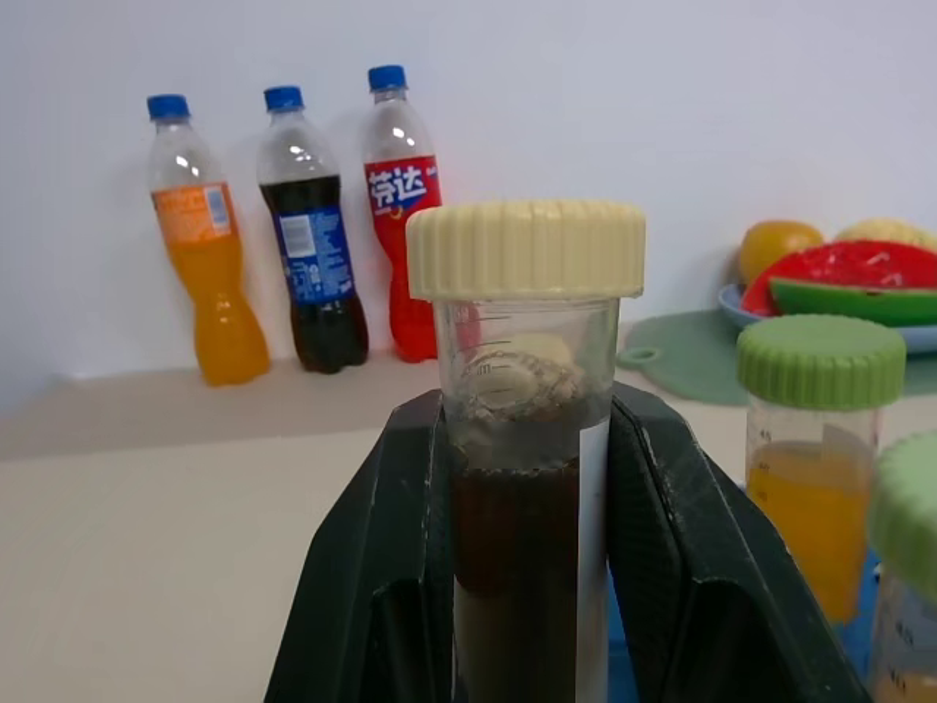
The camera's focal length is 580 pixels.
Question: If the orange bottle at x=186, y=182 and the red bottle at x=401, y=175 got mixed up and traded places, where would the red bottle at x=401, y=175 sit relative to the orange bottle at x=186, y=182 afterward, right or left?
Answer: Left.

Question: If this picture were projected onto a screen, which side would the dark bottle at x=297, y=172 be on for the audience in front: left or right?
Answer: Left.

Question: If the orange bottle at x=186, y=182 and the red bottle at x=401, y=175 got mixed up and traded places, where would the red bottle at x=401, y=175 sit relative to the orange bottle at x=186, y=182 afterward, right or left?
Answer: Left.

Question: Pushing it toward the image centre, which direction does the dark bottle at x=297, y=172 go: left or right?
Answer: Right.

